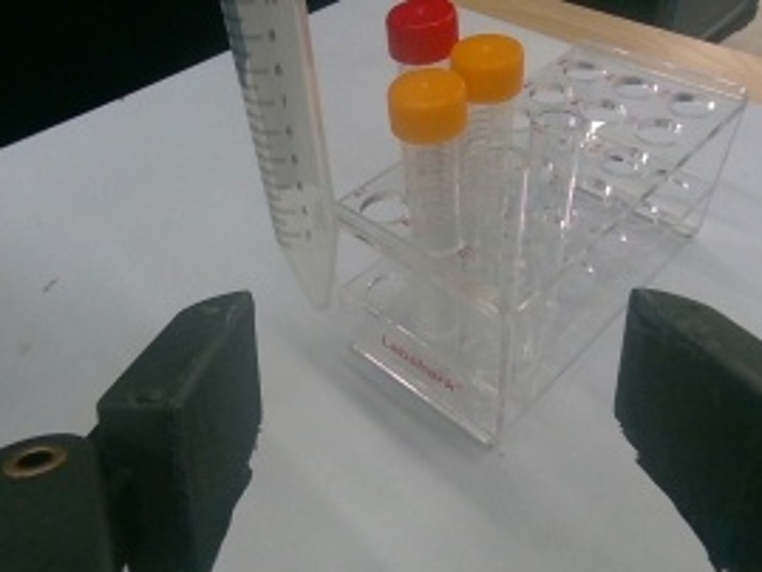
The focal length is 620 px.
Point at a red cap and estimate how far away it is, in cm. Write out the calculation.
Pixel: (414, 41)
Edge pixels: (389, 32), (457, 32)
Apparent size = 457 - 389 = 68 px
Real size ~ 1.9 cm
Distance from the camera = focal length * real size / apparent size = 620 * 1.9 / 68 = 17.3 cm
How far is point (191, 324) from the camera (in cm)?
8.7
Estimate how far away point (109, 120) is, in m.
0.409
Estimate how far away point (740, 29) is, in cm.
181.4
